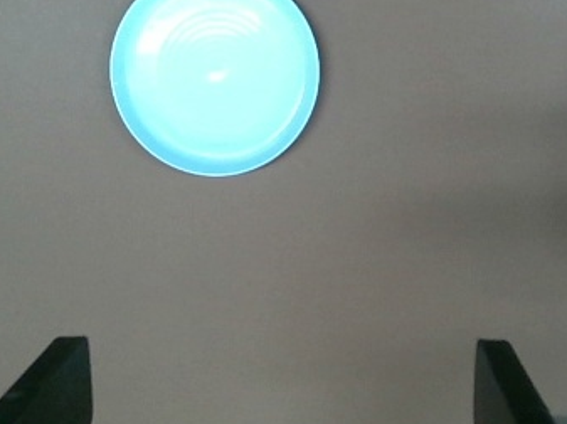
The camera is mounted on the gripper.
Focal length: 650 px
how far to the light blue plate seen at (214,51) from the fingertips
Report lengths in centimeters. Answer in JSON.
Answer:
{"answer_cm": 44.9}
